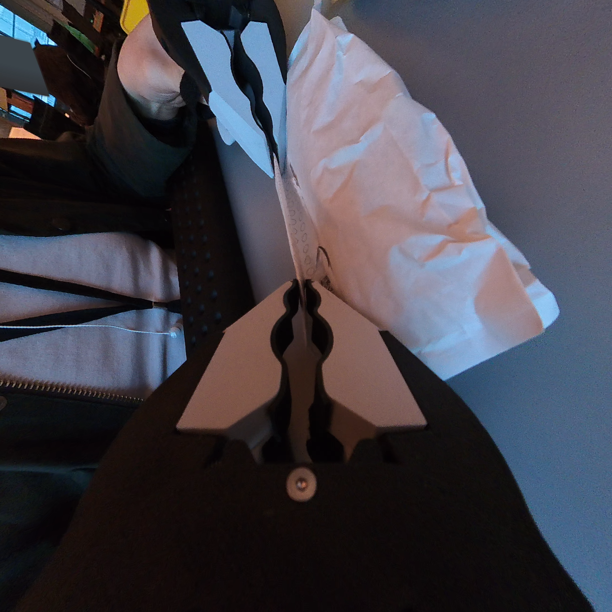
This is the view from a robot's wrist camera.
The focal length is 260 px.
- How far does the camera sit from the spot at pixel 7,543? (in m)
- About 0.186 metres.
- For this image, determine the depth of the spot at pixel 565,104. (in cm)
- 9.6 centimetres, roughly.
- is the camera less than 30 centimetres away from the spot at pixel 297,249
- yes
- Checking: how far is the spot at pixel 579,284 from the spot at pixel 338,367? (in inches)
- About 3.4 inches, straight-line.
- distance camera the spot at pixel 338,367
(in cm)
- The spot at pixel 338,367 sits about 8.1 centimetres away.
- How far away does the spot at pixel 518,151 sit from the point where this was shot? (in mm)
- Approximately 104 millimetres.
